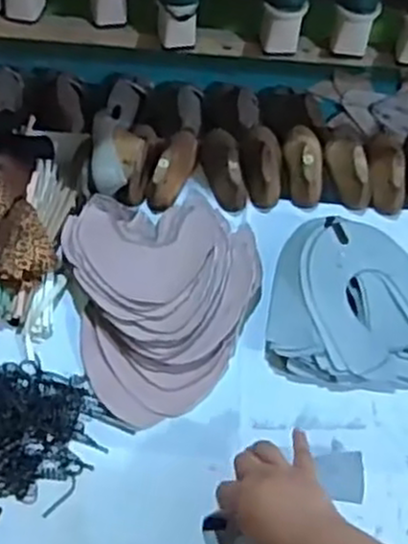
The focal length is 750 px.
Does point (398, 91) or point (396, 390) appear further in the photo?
point (398, 91)

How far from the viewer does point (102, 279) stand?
85.7cm

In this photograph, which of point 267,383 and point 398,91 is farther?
point 398,91

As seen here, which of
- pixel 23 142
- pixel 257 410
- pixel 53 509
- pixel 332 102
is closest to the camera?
pixel 53 509

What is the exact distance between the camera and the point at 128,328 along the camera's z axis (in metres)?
0.828

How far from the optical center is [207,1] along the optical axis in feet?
4.402

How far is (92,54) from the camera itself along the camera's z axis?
1.284m

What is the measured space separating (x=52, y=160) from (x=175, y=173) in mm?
167

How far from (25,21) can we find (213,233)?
40.2 centimetres

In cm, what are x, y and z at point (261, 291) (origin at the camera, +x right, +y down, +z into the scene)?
(6.7, 2.3, 89.4)

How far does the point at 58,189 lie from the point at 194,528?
465 mm

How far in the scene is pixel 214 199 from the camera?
0.987 meters

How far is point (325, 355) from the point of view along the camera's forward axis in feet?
2.738

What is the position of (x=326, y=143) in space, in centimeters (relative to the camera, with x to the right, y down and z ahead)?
(16.3, -17.4, 103.7)

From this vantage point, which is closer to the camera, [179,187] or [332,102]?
[179,187]

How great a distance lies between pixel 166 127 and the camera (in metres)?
1.141

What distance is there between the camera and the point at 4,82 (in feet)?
3.823

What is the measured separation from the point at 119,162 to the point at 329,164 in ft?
0.953

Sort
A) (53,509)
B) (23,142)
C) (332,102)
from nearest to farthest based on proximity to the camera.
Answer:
(53,509) → (23,142) → (332,102)

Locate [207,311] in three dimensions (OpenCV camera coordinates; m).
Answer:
(0.002, 0.045, 0.845)

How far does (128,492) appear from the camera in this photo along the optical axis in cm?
75.9

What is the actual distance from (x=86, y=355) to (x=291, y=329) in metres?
0.235

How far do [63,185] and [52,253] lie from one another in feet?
0.437
